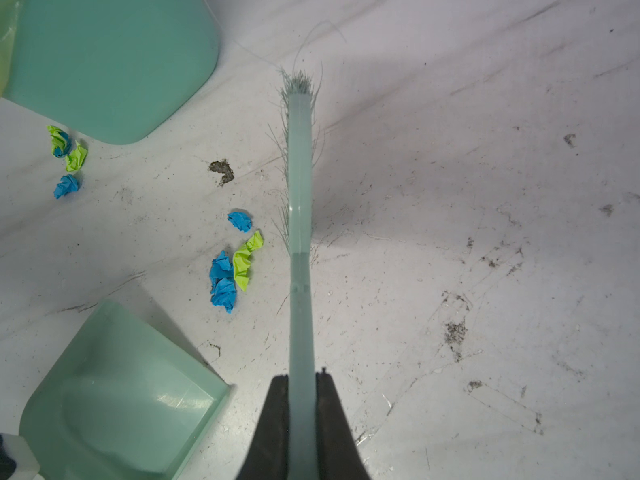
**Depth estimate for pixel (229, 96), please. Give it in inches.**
11.3 in

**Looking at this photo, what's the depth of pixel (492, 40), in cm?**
24.8 cm

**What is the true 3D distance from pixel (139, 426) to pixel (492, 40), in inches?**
17.9 in

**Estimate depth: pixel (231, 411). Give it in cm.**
24.5 cm

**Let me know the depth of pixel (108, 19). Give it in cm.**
18.6 cm

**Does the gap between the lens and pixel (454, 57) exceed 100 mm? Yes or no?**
yes

